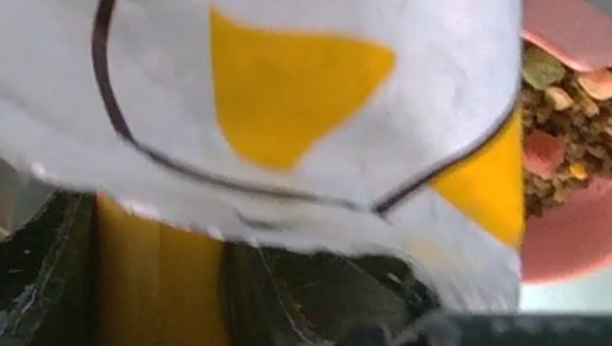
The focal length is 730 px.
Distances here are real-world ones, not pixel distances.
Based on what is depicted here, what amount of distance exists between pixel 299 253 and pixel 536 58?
0.716ft

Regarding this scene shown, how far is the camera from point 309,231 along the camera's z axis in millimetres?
101

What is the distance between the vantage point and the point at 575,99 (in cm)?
30.7

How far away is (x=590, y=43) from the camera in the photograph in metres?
0.268

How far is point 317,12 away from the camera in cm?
9.5

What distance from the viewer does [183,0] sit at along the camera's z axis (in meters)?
0.088

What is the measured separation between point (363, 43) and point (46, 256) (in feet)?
0.161

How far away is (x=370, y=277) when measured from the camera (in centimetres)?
8.9

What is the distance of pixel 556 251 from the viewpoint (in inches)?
13.44

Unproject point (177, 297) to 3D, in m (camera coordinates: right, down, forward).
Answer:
(-0.019, 0.018, 0.106)

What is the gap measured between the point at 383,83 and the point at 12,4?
1.93 inches

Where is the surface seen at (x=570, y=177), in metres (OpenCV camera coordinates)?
(0.108, 0.000, 0.332)

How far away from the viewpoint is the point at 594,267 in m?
0.330

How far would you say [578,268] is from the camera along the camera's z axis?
333mm

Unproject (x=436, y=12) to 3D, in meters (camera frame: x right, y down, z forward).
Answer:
(0.017, -0.022, 0.101)
